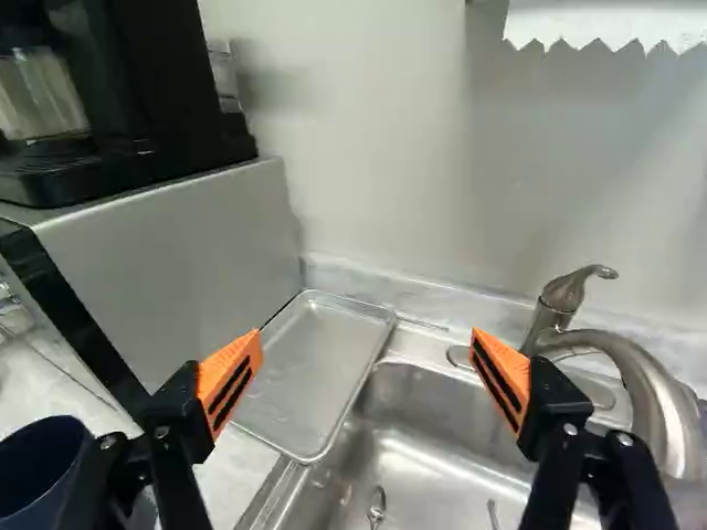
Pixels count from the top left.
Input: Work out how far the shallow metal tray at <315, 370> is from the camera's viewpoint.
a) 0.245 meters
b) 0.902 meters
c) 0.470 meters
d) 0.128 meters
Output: c)
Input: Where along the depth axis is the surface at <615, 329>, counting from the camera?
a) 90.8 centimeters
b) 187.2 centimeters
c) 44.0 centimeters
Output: c)
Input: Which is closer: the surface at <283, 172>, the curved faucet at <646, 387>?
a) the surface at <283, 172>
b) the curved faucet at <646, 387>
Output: b)
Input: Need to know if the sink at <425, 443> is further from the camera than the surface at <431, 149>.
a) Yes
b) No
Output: a)
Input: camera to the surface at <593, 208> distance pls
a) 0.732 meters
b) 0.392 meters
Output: b)
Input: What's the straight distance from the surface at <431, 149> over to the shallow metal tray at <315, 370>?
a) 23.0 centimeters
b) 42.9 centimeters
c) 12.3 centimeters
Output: b)
